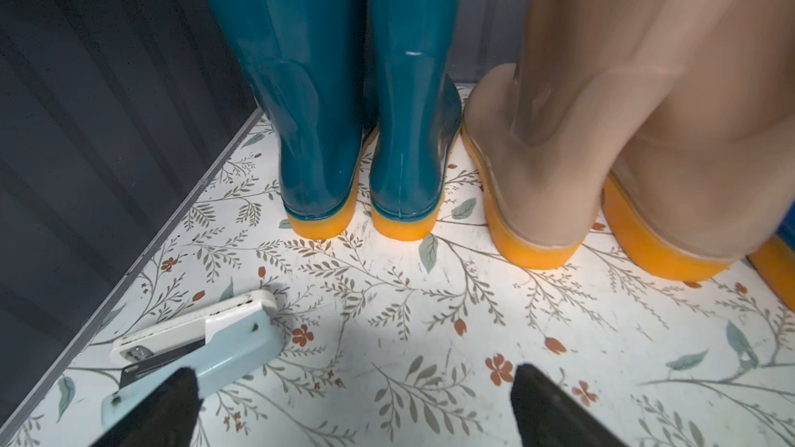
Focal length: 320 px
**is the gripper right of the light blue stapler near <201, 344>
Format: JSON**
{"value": true}

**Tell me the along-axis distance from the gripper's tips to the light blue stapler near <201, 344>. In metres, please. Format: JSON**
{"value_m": 0.076}

